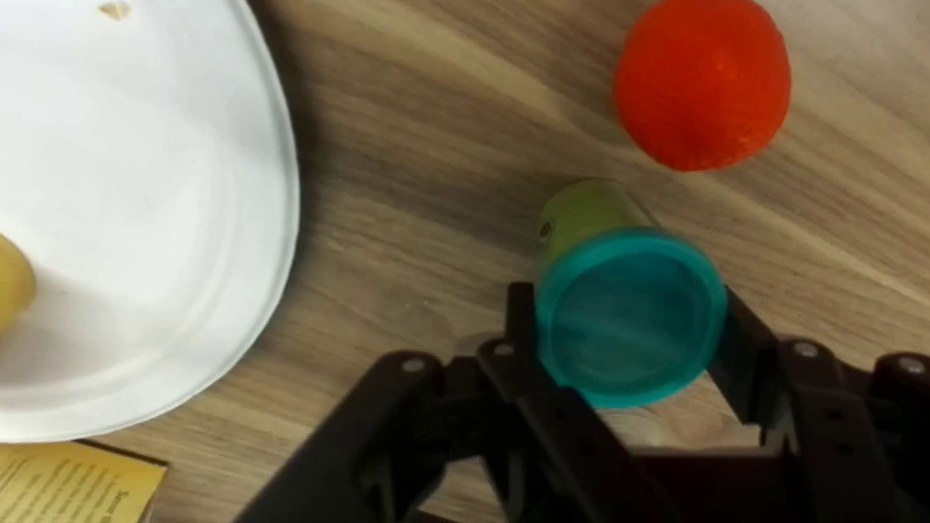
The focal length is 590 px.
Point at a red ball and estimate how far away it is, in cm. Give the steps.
Position in the image: (702, 79)
Edge pixels: (613, 80), (791, 80)
Apparent size = 791 - 613 = 178 px
True size ≈ 4.1 cm
Depth = focal length × true size / apparent size = 590 × 4.1 / 178 = 13.6 cm
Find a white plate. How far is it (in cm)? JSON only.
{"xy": [140, 185], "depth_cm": 18.0}
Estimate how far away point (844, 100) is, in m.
0.179
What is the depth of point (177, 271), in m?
0.189
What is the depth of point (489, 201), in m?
0.189
